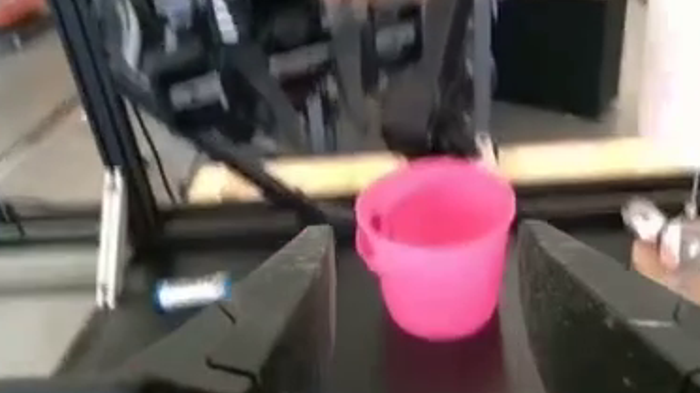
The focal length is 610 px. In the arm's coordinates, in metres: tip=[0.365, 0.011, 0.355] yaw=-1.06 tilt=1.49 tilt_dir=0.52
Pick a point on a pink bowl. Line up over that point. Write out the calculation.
Pink bowl: at (435, 251)
Spot straight below the gripper: below the image
Offset right in the image ≈ 0.026 m
Offset up in the image ≈ 0.331 m
Image right, in the arm's axes = (cos(yaw), sin(yaw)) = (cos(-1.06), sin(-1.06)) = (0.489, -0.872)
Image up, in the arm's axes = (-sin(yaw), cos(yaw)) = (0.872, 0.489)
Move = offset right * image right + offset up * image up = 0.026 * (0.489, -0.872) + 0.331 * (0.872, 0.489) = (0.301, 0.139) m
New position = tip + move = (0.365, 0.011) + (0.301, 0.139) = (0.666, 0.150) m
Length of the move = sqrt(0.301^2 + 0.139^2) = 0.332 m
Already lined up (within 0.02 m)? 0.332 >= 0.02, so no
